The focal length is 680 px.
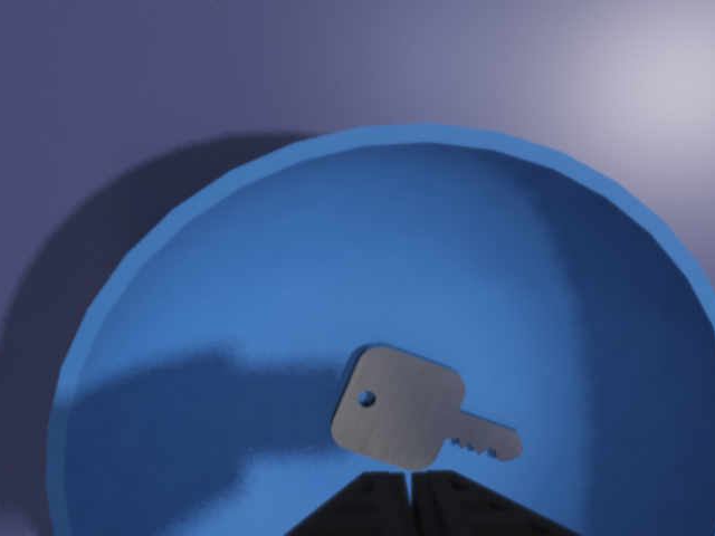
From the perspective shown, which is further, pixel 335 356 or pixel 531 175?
pixel 335 356

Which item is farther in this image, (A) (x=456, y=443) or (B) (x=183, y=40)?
(A) (x=456, y=443)

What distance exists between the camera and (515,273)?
14.5 centimetres

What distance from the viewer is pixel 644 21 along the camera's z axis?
14.5 cm

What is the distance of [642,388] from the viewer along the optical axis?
0.14 meters

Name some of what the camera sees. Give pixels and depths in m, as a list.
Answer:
- key [411,411]: 0.152 m
- bowl [430,274]: 0.148 m

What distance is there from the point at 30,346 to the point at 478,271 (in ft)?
0.33

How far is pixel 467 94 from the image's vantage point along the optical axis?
0.475 feet

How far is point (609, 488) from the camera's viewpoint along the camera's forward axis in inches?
5.86

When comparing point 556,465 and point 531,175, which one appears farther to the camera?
point 556,465

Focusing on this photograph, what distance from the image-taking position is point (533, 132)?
14.8cm

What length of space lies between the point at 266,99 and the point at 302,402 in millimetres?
67

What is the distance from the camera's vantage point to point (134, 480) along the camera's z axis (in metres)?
0.14

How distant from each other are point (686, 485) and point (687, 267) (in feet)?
0.16

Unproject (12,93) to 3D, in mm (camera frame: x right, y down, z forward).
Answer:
(-70, -36, 137)

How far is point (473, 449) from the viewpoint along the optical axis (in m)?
0.16

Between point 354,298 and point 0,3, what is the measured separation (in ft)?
0.30

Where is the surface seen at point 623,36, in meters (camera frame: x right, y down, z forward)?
(0.056, -0.049, 0.145)
